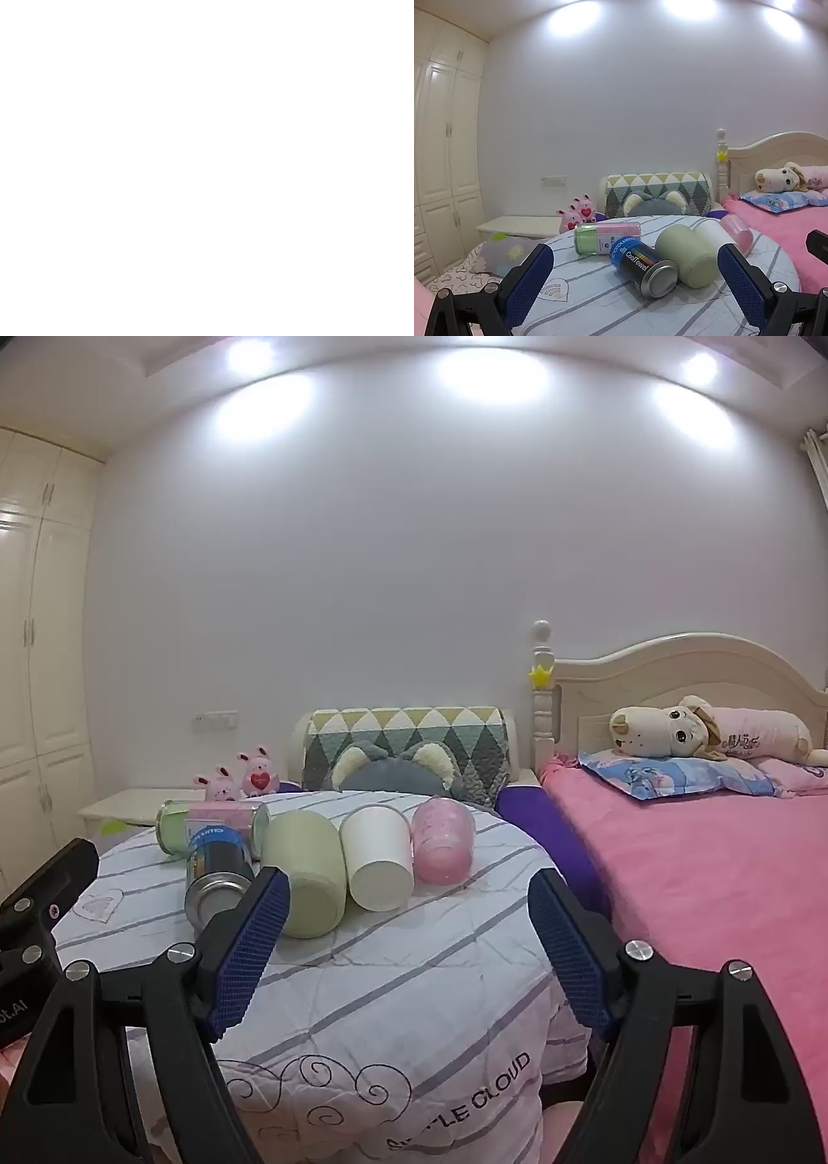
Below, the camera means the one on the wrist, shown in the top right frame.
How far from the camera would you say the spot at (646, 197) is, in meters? 1.140 meters
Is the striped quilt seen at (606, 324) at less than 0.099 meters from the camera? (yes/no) no
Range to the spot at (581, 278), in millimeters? 292 millimeters
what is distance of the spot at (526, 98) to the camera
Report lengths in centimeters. 154.5 centimeters
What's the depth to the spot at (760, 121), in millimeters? 1228 millimeters
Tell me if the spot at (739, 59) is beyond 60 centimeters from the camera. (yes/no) yes
